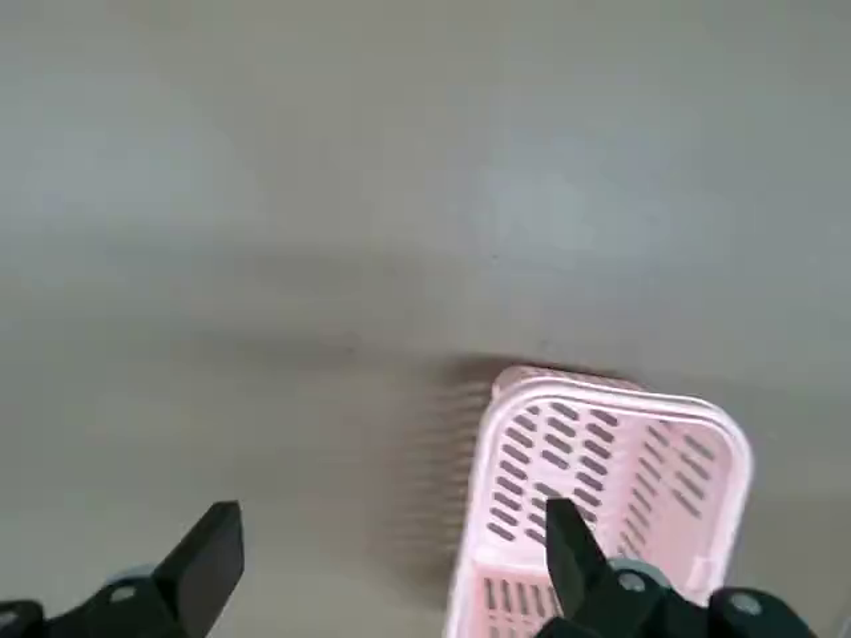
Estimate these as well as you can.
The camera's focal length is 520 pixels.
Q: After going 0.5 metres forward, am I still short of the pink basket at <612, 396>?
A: nope
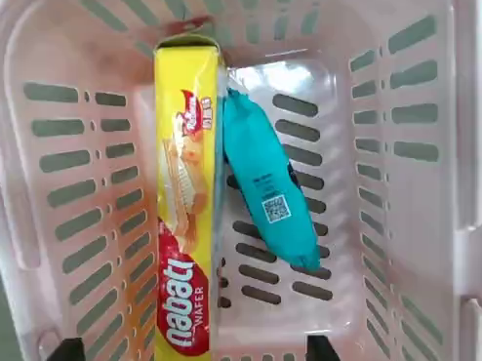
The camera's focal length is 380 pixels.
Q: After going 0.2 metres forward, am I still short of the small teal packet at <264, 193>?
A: nope
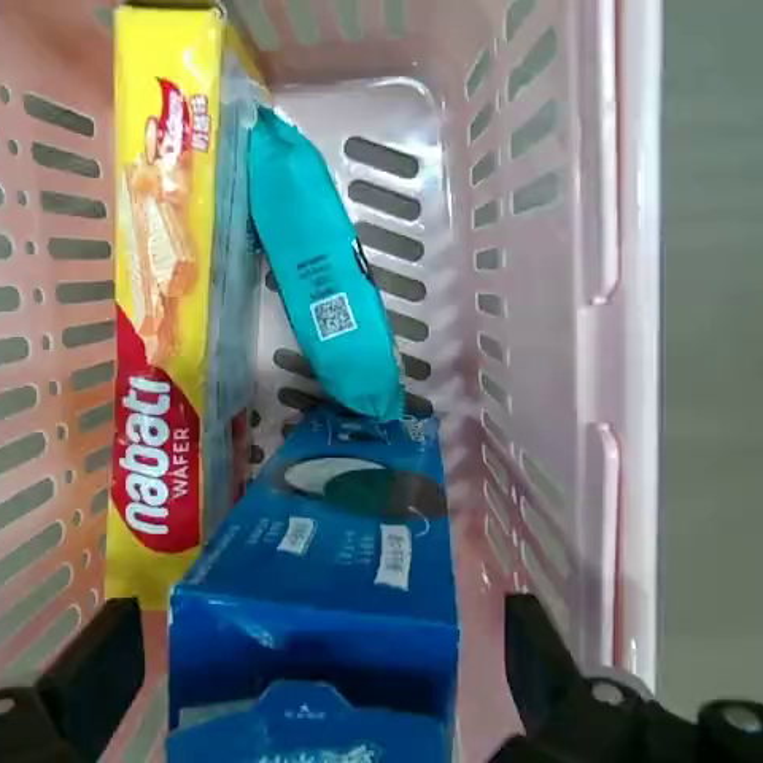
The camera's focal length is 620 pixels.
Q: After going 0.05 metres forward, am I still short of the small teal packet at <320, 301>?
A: yep
